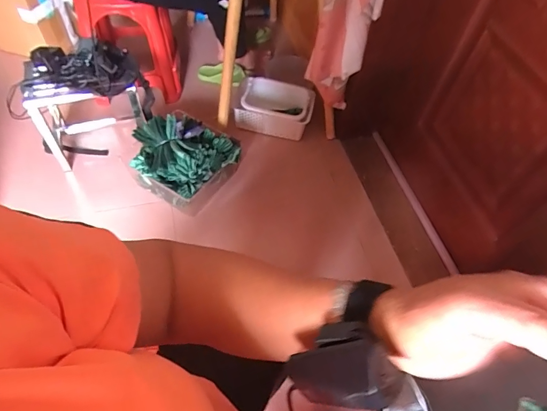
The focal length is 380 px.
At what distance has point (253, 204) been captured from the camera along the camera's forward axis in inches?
59.94

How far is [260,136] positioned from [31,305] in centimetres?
143.2

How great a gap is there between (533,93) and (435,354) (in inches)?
36.58

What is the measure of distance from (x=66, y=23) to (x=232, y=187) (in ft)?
3.38

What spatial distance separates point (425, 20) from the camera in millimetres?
1161

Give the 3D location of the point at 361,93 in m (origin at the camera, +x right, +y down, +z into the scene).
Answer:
(0.328, -0.419, 1.407)

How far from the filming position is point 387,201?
1.58 metres

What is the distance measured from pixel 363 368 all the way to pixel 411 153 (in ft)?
4.57

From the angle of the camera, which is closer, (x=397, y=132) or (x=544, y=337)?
(x=544, y=337)

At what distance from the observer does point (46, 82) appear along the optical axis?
1141 mm

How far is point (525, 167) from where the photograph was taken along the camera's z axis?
922mm

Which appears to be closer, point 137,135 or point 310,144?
point 137,135

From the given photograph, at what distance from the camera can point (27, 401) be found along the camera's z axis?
15.1cm

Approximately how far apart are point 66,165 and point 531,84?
1.42m

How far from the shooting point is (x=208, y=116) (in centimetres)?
155.4

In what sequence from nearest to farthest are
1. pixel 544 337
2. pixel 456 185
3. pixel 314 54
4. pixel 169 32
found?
pixel 544 337
pixel 314 54
pixel 456 185
pixel 169 32

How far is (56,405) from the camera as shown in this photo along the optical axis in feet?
0.52

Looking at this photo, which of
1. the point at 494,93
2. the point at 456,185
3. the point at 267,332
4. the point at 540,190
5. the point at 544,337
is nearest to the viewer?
the point at 544,337

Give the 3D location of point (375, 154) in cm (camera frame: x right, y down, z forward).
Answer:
(41.8, -21.0, 155.0)

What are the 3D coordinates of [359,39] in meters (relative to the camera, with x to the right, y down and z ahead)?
(0.254, -0.490, 1.109)

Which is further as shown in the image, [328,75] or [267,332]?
[328,75]

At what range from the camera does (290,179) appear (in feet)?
5.11

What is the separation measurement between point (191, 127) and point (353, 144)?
667 millimetres
